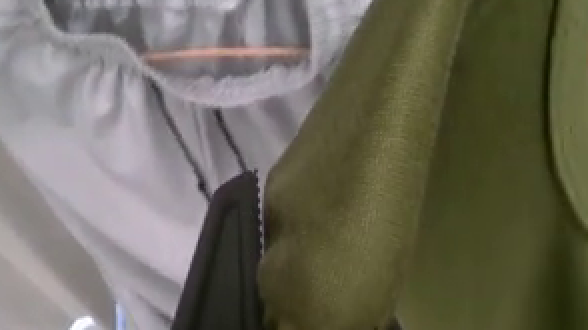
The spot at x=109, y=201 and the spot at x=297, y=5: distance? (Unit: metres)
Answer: 0.291
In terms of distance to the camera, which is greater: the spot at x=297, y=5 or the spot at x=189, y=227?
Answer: spot at x=189, y=227
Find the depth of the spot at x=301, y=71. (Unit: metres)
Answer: 0.452
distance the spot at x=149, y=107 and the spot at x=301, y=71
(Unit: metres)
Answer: 0.152
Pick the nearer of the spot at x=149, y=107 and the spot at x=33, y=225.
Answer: spot at x=149, y=107
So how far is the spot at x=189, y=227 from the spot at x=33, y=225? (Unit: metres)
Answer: 0.719
